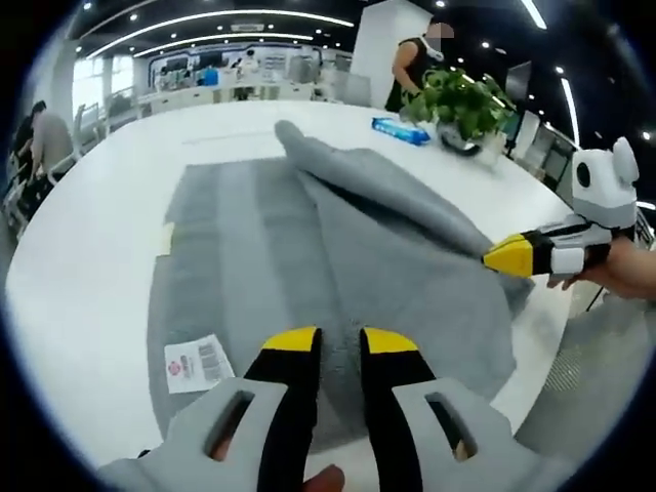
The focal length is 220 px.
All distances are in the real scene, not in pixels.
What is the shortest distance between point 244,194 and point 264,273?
11.5cm

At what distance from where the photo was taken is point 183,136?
361 millimetres

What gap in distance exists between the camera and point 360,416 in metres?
0.09

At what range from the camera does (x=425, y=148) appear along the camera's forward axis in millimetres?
544

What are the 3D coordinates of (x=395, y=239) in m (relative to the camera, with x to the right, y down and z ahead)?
(0.051, 0.000, 0.185)

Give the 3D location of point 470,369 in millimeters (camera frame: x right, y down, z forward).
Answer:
(91, 88, 106)

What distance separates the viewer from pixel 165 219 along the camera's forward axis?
0.17 meters

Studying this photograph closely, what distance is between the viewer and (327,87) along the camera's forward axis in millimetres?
2250

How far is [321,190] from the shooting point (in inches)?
8.85

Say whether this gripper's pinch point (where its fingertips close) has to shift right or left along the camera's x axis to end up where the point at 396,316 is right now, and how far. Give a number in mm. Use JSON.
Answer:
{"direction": "right", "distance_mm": 42}

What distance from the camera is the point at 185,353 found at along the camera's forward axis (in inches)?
3.60

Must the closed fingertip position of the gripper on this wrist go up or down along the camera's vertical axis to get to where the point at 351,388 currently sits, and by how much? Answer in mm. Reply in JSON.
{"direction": "down", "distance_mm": 30}

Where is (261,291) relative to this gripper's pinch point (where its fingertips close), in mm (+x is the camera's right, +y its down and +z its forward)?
(-46, -16, 10)

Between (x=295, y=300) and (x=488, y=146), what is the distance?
0.78 metres

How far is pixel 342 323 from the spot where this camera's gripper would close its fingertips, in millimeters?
7

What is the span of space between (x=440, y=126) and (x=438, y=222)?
539 millimetres

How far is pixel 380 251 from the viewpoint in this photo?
172mm

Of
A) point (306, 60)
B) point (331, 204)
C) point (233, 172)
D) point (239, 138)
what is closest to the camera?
point (331, 204)

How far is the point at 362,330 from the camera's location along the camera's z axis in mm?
113

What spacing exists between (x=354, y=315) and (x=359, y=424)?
0.07 metres

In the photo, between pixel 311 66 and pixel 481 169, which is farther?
pixel 311 66

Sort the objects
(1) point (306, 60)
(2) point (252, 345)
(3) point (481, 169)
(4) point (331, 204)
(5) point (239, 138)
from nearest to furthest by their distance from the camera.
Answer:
(2) point (252, 345)
(4) point (331, 204)
(5) point (239, 138)
(3) point (481, 169)
(1) point (306, 60)

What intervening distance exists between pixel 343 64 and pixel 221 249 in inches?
233.35

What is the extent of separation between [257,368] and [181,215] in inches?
7.13

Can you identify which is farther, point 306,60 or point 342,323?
point 306,60

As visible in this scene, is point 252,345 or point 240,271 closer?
point 252,345

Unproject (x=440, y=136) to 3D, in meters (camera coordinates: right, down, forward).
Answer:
(0.330, -0.326, 0.580)
